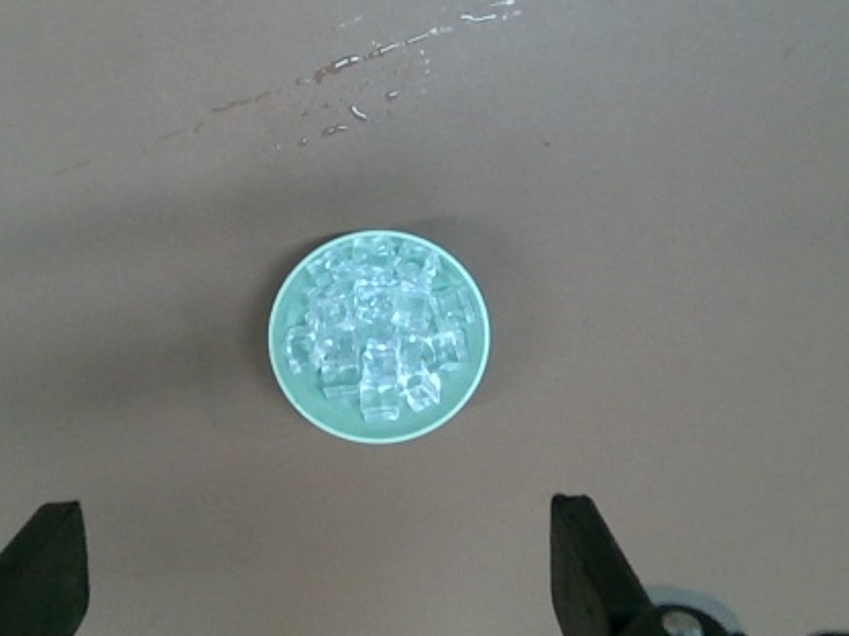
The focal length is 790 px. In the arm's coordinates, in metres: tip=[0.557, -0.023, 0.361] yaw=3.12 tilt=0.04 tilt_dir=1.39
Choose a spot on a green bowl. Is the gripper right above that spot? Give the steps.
Green bowl: at (379, 337)
Spot straight below the gripper: (351, 241)
Offset right in the picture ≈ 0.017 m
Offset up in the picture ≈ -0.063 m
Picture right, in the arm's axes = (cos(yaw), sin(yaw)) = (cos(3.12), sin(3.12)) = (-1.000, 0.022)
Picture up, in the arm's axes = (-sin(yaw), cos(yaw)) = (-0.022, -1.000)
Move = offset right * picture right + offset up * picture up = 0.017 * (-1.000, 0.022) + (-0.063) * (-0.022, -1.000) = (-0.016, 0.063) m
Target = tip + move = (0.557, -0.023) + (-0.016, 0.063) = (0.541, 0.040) m
Length of the move = sqrt((-0.016)^2 + 0.063^2) = 0.065 m
Lined up (within 0.02 m)? 0.065 >= 0.02, so no
